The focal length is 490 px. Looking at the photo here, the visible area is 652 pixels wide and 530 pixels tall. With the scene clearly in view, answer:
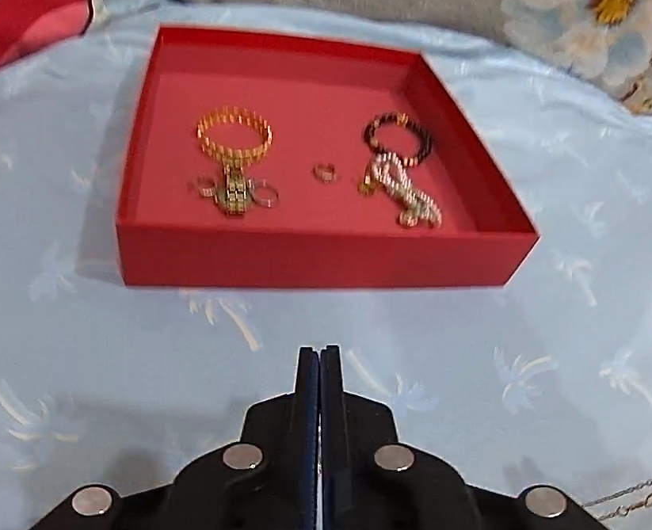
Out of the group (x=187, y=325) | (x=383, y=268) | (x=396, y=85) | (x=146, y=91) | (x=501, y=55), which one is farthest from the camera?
(x=501, y=55)

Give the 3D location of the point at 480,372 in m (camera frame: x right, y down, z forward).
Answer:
(0.087, 0.061, 0.262)

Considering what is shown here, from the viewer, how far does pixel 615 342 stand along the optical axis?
29.9 centimetres

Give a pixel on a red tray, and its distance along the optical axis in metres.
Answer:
(318, 259), 0.255 metres

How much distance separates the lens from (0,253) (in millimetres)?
237

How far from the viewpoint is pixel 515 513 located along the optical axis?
6.6cm

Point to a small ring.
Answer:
(324, 170)

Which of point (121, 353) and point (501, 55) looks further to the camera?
point (501, 55)

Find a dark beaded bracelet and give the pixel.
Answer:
(398, 135)

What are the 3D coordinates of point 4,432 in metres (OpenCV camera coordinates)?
(-0.143, 0.078, 0.175)

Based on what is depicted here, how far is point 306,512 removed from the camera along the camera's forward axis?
0.070 metres

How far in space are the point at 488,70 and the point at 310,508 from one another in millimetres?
511

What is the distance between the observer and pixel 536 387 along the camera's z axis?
0.860 feet

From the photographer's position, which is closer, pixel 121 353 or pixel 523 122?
pixel 121 353

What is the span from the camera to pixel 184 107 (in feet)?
1.196

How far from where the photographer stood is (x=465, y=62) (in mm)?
487

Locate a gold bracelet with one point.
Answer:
(233, 135)

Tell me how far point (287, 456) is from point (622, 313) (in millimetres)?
332

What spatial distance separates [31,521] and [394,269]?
0.225 m

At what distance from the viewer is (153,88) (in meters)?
0.344

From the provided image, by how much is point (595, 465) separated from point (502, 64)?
16.96 inches
